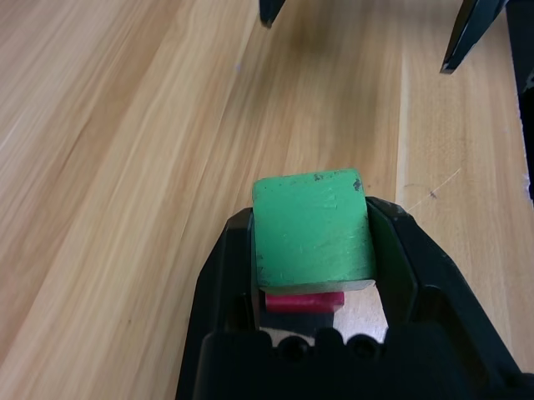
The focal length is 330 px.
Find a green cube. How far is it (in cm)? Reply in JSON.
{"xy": [312, 227], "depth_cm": 12.2}
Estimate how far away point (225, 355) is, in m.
0.060
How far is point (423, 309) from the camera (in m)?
0.083
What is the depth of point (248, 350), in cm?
6.1
